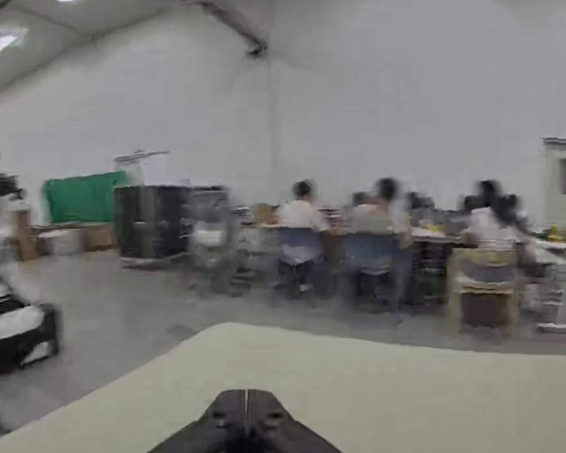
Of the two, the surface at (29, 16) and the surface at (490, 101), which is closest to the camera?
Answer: the surface at (490, 101)
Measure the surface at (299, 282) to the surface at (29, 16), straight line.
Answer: 8.08 m
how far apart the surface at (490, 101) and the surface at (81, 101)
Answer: 9.17 m
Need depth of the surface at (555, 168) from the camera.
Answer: 4.92 m
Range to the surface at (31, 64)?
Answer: 8.16 m
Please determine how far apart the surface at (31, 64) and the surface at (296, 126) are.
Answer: 8.05 m
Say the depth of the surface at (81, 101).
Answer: 8.24 m
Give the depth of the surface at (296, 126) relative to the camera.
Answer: 6.36 m
